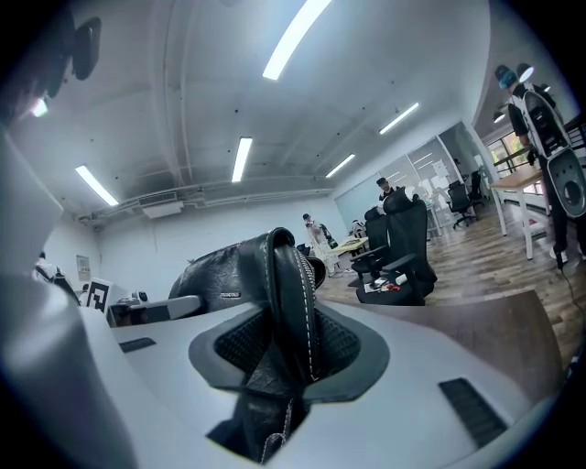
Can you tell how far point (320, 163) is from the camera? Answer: About 4.78 meters.
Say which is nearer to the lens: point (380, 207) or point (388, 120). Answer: Point (380, 207) is nearer.
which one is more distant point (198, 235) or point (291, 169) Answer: Point (291, 169) lies farther out.
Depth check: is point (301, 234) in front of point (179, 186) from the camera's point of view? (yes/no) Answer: No.
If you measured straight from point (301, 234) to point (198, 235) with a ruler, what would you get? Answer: Close to 3.09 meters.
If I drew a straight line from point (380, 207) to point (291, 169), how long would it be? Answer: About 3.93 meters.
